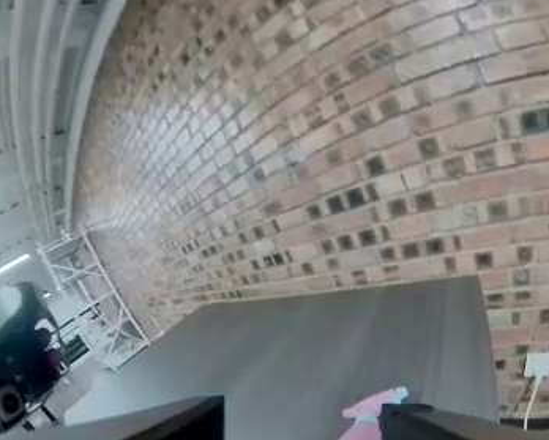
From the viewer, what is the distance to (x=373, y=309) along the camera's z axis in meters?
0.488

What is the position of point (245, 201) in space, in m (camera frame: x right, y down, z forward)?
(-0.108, -0.072, 0.906)

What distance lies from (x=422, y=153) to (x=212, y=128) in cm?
70.7

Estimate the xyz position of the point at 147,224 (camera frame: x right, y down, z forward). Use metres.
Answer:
(-0.831, 0.004, 1.505)

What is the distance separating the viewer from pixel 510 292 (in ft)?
1.404

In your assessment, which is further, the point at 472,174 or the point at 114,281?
the point at 114,281

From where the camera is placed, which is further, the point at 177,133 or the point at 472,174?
the point at 177,133

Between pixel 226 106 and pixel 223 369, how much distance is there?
0.819m

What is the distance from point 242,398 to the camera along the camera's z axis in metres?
0.377

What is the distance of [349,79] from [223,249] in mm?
828

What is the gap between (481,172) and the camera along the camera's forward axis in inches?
17.21

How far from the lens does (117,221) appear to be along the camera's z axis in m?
1.871

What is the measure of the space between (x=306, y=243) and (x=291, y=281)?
19.0cm

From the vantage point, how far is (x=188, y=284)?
1440 mm

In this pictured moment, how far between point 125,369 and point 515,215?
53.66 inches

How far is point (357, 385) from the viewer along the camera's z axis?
300mm

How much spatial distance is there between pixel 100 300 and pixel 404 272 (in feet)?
13.260

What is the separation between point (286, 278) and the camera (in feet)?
2.958

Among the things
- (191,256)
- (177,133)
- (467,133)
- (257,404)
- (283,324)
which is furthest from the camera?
(191,256)

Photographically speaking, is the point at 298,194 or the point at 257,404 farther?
the point at 298,194

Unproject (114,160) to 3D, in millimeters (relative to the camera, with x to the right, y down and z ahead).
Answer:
(-1083, -451, 1524)

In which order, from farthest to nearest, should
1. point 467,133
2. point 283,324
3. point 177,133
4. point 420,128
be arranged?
point 177,133
point 283,324
point 420,128
point 467,133

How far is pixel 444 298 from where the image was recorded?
0.404 meters
